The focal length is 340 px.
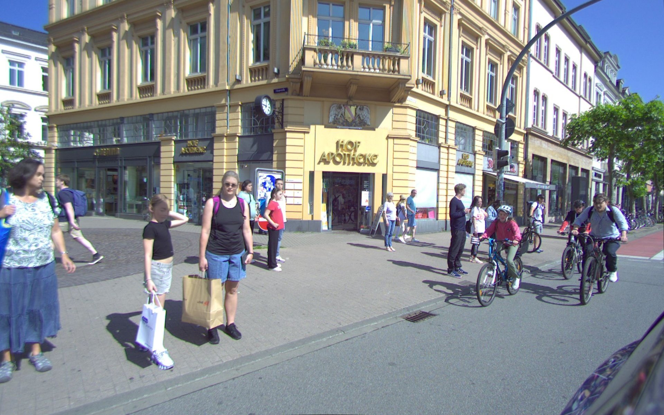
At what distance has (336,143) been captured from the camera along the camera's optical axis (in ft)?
43.5

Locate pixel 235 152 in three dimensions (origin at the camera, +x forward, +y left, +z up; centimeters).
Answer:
(1430, 382, 206)

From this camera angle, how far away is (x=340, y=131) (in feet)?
43.6

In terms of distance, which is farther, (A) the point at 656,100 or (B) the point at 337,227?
(A) the point at 656,100

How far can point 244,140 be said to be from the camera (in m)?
14.2

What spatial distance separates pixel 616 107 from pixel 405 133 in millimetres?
13441

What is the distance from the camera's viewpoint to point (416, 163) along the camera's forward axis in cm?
1421

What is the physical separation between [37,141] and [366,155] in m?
32.2

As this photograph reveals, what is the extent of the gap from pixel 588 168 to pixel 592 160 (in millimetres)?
784

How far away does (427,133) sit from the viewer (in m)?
16.0

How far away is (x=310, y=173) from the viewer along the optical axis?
46.2ft

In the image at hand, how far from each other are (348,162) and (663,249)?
1134 cm

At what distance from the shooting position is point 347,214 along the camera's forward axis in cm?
1685

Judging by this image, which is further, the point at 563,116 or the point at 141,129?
the point at 563,116

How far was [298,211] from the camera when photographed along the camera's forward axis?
43.3 ft

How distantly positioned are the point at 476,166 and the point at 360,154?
7556 millimetres

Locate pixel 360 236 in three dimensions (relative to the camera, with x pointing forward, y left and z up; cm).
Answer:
(1278, -122, -116)

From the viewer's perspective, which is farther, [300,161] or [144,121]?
[144,121]

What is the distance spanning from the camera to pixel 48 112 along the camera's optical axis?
20.3 meters

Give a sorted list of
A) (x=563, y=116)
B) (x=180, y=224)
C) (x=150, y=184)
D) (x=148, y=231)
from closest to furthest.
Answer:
(x=148, y=231) < (x=180, y=224) < (x=150, y=184) < (x=563, y=116)

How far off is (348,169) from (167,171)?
8.67 m

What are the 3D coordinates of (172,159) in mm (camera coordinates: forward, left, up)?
(15912, 7179, 1960)

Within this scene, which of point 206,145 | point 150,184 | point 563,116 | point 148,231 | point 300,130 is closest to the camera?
point 148,231
